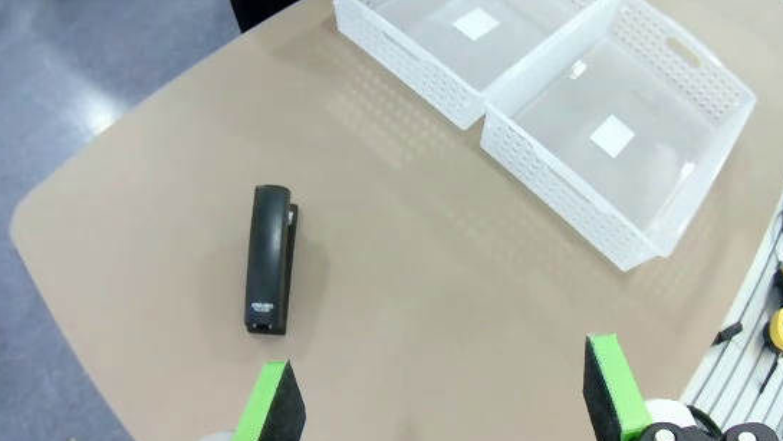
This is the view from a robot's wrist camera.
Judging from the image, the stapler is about 11.8 cm long.
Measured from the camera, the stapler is 39.8 cm away.
